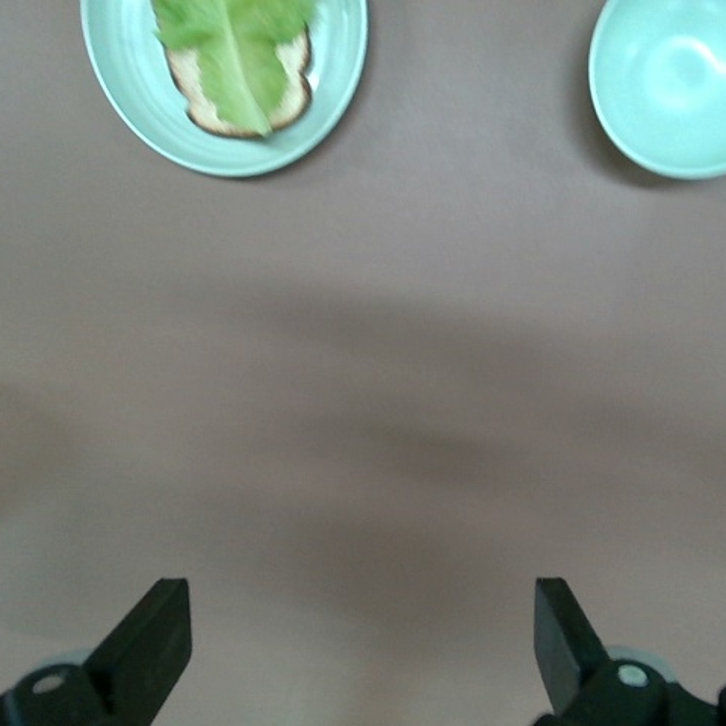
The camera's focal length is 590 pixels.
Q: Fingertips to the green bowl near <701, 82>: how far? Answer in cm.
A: 40.4 centimetres
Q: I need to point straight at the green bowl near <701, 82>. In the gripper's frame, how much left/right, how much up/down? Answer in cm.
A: 21.3 centimetres right, 23.5 centimetres up
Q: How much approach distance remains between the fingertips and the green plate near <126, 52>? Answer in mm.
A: 279 millimetres
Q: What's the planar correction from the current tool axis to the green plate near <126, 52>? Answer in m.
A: 0.188 metres left, 0.268 metres up
